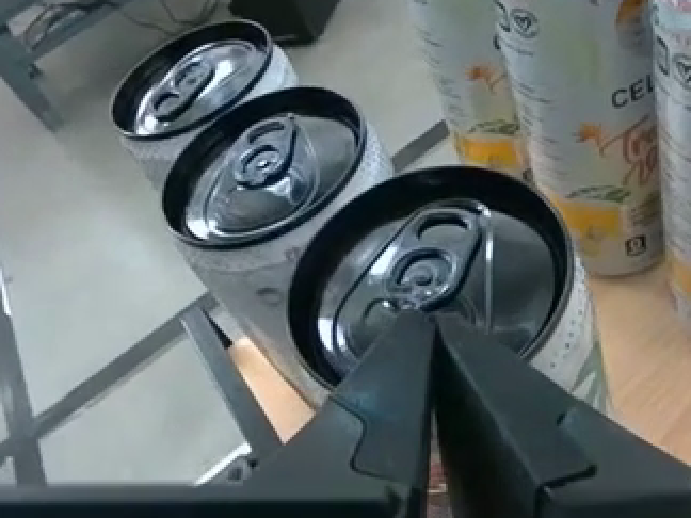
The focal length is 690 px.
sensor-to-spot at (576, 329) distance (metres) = 0.120
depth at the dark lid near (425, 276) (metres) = 0.126
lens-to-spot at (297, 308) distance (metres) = 0.132
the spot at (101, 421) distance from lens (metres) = 1.696
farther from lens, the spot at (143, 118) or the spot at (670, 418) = spot at (670, 418)
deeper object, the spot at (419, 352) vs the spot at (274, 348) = spot at (274, 348)
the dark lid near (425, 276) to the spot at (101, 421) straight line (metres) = 1.723
